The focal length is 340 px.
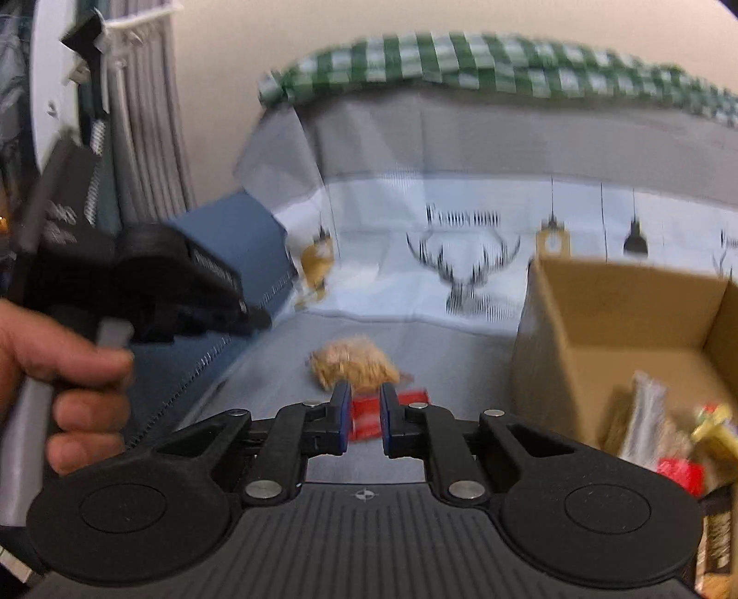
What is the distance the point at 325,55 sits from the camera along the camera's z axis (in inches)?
19.91

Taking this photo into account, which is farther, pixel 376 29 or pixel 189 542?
pixel 376 29

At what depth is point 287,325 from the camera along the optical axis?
477 mm

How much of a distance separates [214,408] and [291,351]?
12.2cm

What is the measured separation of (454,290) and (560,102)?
38.7cm

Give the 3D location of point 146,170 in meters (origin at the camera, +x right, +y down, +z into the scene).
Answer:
(-0.571, -0.364, 0.714)

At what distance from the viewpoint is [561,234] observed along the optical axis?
0.500m

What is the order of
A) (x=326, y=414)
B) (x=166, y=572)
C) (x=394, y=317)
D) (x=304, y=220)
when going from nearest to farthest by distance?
(x=166, y=572)
(x=326, y=414)
(x=394, y=317)
(x=304, y=220)

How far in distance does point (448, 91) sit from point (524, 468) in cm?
59.7

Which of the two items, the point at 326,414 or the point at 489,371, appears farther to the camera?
the point at 489,371

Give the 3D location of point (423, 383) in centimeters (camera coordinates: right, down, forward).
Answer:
(6.2, 7.9, 35.8)

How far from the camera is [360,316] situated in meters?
0.472

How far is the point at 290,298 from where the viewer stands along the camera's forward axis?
0.571m

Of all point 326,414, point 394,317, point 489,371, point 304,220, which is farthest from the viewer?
point 304,220

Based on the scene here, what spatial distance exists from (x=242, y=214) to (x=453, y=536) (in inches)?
20.14

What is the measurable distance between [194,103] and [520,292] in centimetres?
97.5

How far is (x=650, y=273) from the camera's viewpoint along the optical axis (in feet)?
0.855

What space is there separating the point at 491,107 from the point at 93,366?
2.005ft

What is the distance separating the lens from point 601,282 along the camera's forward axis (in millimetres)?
286

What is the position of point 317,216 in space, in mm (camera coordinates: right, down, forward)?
(-76, -148, 530)

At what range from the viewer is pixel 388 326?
0.449 metres

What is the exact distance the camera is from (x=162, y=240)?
14.5cm
